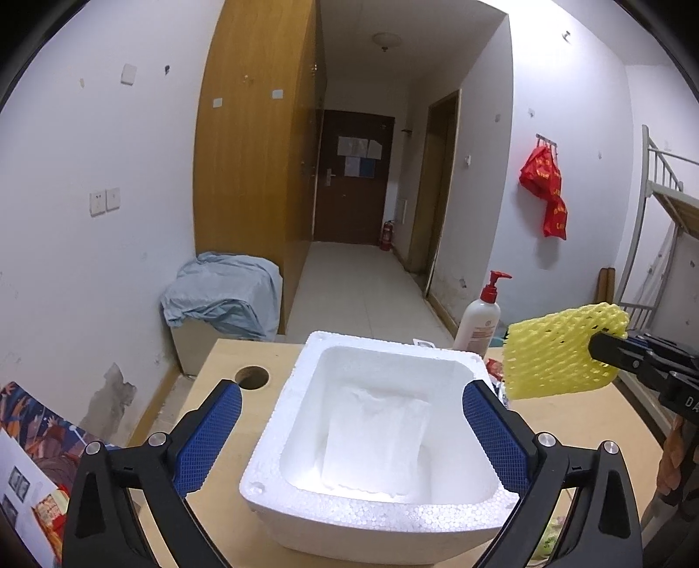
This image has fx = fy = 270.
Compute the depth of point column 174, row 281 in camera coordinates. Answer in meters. 1.217 m
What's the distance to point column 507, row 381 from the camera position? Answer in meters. 0.151 m
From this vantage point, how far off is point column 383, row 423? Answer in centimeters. 25.7 cm
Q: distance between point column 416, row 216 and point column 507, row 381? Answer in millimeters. 2967 mm
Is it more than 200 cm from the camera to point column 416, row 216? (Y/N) Y
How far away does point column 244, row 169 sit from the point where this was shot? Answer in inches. 50.9 in
